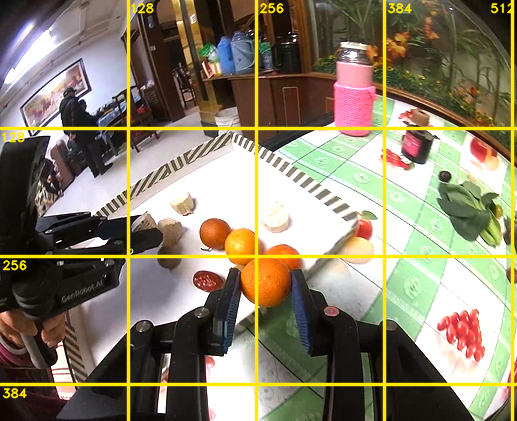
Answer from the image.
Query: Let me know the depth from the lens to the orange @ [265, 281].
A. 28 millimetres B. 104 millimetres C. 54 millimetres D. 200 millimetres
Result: B.
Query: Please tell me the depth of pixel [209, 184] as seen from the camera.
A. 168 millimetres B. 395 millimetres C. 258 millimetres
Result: C.
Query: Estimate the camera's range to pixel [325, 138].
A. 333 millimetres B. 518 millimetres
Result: A.
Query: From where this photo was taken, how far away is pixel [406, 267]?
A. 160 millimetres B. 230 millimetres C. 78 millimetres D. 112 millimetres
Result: A.
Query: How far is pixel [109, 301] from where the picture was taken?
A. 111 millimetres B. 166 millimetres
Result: B.
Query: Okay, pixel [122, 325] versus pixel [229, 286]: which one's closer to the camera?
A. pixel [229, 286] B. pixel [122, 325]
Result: A.
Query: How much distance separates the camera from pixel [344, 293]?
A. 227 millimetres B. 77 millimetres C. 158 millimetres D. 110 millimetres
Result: C.
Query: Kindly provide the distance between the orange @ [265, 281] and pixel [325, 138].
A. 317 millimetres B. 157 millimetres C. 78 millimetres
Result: A.
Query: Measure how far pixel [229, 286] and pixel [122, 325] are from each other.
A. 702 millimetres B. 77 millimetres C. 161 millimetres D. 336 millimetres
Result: C.
